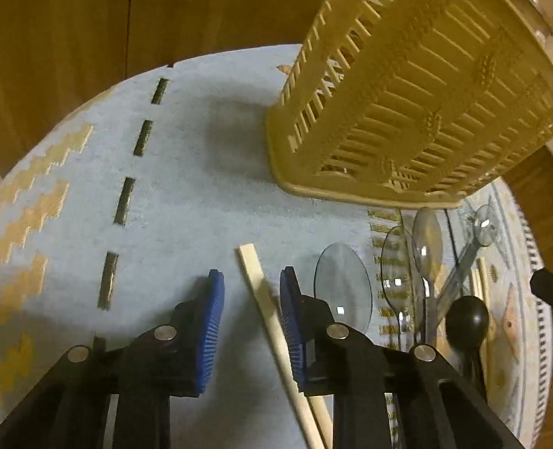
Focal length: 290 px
> Which one is closer up, the pale wooden chopstick seen at [269, 314] or the beige slatted utensil basket seen at [417, 93]? Reply in plain English.
Depth-wise, of the pale wooden chopstick seen at [269, 314] and the beige slatted utensil basket seen at [417, 93], the nearer is the beige slatted utensil basket.
> Between the black ladle seen at [466, 319] and the surface at [113, 368], what's closest to the camera? Reply in plain English.
Comparing how far the black ladle seen at [466, 319] and the surface at [113, 368] are from the camera, the nearer is the surface at [113, 368].
> Distance of the surface at [263, 406] from the lens? Measure in inches. Reply in plain English.
The surface at [263, 406] is at a depth of 4.6 in.
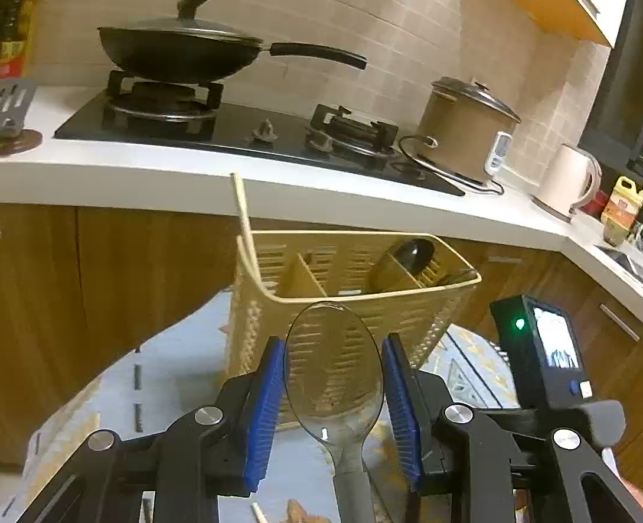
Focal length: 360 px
> Which one is closer up, the rice cooker seen at [466, 120] or the wok seen at [183, 49]? Reply in plain English.
Depth-wise, of the rice cooker seen at [466, 120] and the wok seen at [183, 49], the nearer is the wok.
> Between the kettle seen at [570, 179] and the dark spoon seen at [404, 262], what's closest to the camera? Reply in plain English.
Comparing how far the kettle seen at [570, 179] and the dark spoon seen at [404, 262] are from the camera, the nearer is the dark spoon.
> Distance of the surface at [581, 382] from the lens? Measure in inches. Reply in plain English.
The surface at [581, 382] is at a depth of 7.3 in.
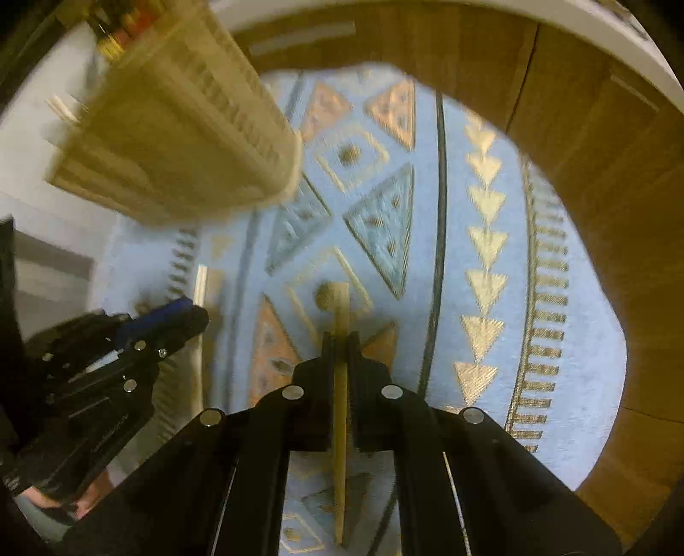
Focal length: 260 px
> Which one is closer up, the surface at [484, 177] or the surface at [321, 371]? Reply in plain English.
Depth-wise, of the surface at [484, 177] and the surface at [321, 371], the nearer is the surface at [321, 371].
> Between the surface at [113, 257] and the surface at [257, 143], what's closest to the camera? Reply in plain English.
Comparing how far the surface at [113, 257] and the surface at [257, 143] are from the camera, the nearer is the surface at [257, 143].
> Distance of the surface at [333, 326] from the lens? Measure in inches. Reply in plain English.
The surface at [333, 326] is at a depth of 6.3 in.
